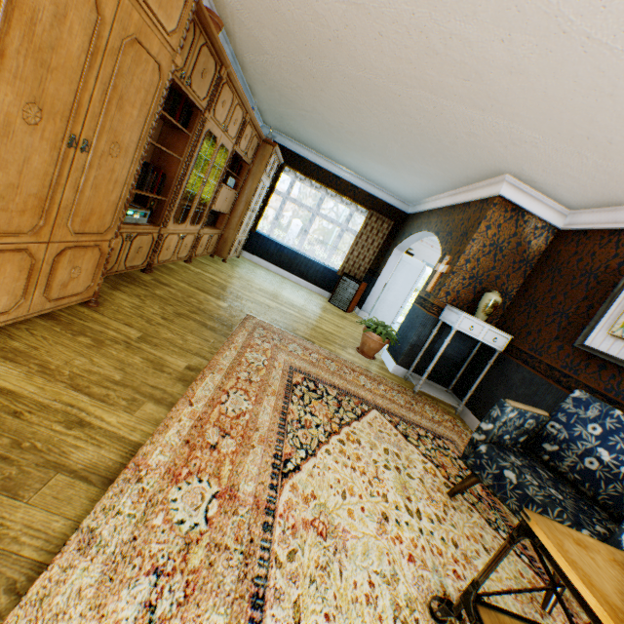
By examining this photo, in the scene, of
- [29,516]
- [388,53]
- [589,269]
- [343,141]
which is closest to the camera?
[29,516]

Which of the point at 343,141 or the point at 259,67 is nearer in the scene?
the point at 259,67

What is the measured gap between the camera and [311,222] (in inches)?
333

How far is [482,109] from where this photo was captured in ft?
10.3

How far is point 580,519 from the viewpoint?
72.8 inches

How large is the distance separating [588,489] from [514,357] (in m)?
2.15

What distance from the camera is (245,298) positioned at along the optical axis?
16.2 ft

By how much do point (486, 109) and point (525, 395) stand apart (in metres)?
3.20

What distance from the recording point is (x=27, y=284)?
1.86 m

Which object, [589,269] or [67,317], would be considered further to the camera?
[589,269]

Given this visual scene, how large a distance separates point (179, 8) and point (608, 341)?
452 centimetres

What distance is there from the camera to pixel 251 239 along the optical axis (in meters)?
8.45

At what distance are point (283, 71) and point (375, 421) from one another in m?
4.86

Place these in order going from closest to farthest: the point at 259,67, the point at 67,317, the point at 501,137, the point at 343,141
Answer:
1. the point at 67,317
2. the point at 501,137
3. the point at 259,67
4. the point at 343,141

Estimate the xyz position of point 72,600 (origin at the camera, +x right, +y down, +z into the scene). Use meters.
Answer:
(-0.73, 0.88, 0.95)

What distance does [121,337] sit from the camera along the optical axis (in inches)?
94.7

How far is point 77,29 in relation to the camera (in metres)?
1.46

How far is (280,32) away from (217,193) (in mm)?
2303

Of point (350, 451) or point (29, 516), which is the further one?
point (350, 451)

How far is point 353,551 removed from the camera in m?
1.59

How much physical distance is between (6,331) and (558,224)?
6.02m

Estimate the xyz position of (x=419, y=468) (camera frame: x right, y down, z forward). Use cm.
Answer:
(91, 133, 264)

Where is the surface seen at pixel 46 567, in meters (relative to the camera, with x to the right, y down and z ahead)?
(-0.86, 0.83, 1.01)
